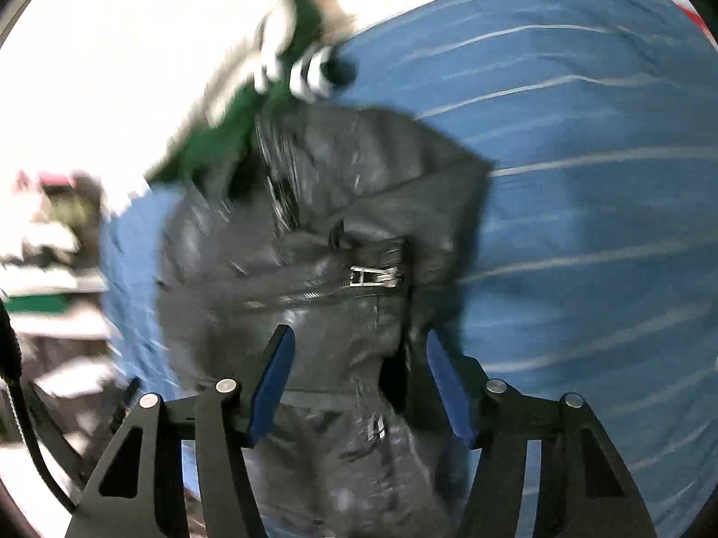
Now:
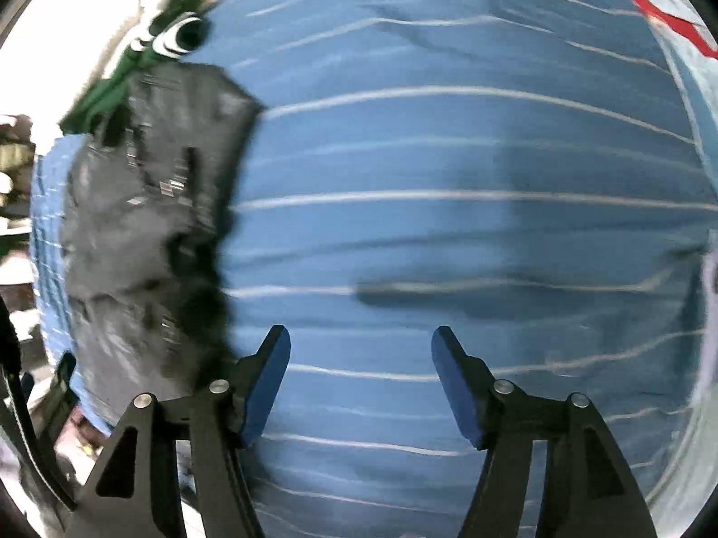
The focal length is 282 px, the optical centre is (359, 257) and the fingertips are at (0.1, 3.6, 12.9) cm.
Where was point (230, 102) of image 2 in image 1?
[448, 155]
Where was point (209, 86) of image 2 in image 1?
[406, 135]
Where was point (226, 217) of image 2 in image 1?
[461, 290]
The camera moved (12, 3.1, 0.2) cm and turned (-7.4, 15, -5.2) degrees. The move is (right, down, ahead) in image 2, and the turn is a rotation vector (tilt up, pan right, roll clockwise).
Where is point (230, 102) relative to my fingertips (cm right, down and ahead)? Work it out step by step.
Match in image 1: (448, 155)
Lens distortion: too large to triangulate
Depth by eye ≈ 17.1 cm
Right of the camera ≈ -9.7 cm
Down from the camera ≈ -11.6 cm
From the fingertips = (right, down, depth) − fingertips = (-9.7, -11.6, 17.1) − (0.1, 3.6, 12.9) = (-9.8, -15.2, 4.2) cm
Between the fingers? no
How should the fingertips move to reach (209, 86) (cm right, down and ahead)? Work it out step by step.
Match in image 1: (406, 135)
Lens distortion: too large to triangulate
Depth by eye ≈ 17.2 cm
Right of the camera ≈ -12.2 cm
Down from the camera ≈ -13.9 cm
From the fingertips = (right, down, depth) − fingertips = (-12.2, -13.9, 17.2) − (0.1, 3.6, 12.9) = (-12.3, -17.5, 4.3) cm
Between the fingers? no
